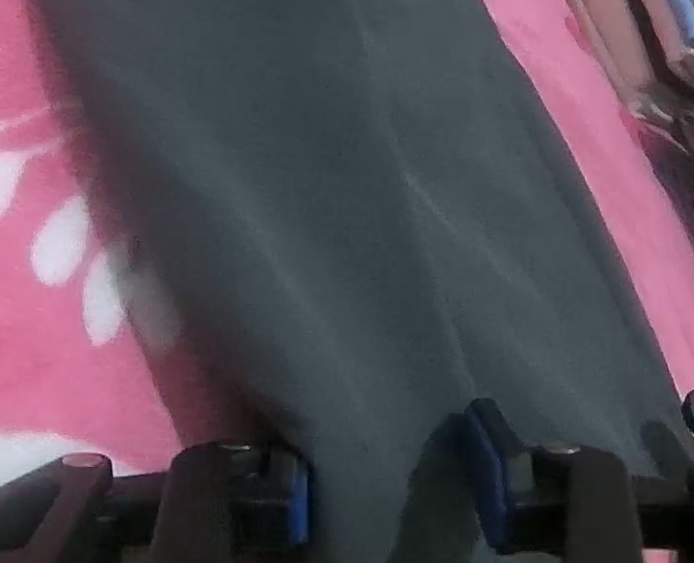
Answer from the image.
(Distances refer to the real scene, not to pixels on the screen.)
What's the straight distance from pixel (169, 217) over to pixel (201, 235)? about 8 millimeters
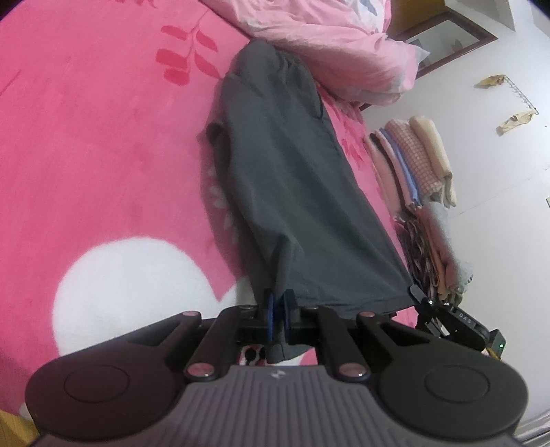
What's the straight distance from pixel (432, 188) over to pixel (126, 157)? about 683 millimeters
